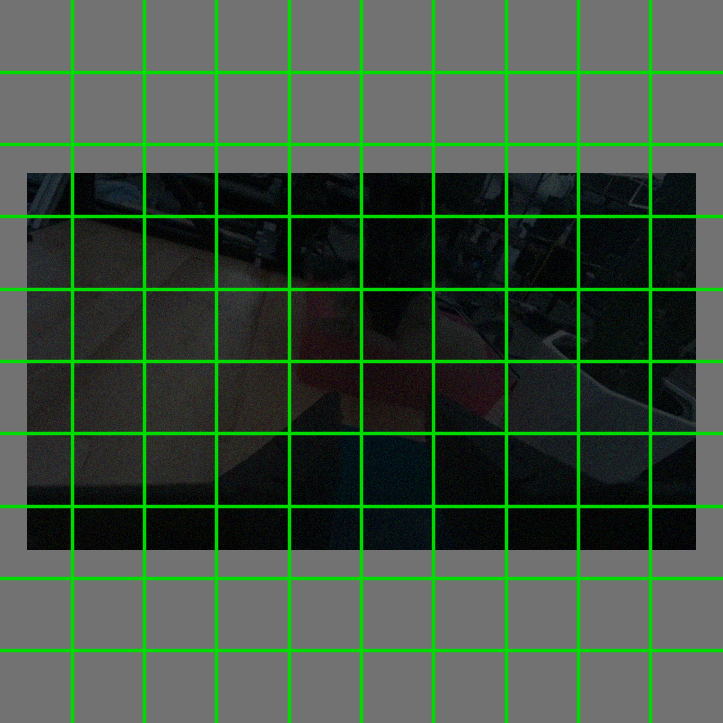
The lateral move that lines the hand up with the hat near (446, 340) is 0.102m to the right.
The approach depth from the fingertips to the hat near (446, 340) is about 0.326m.
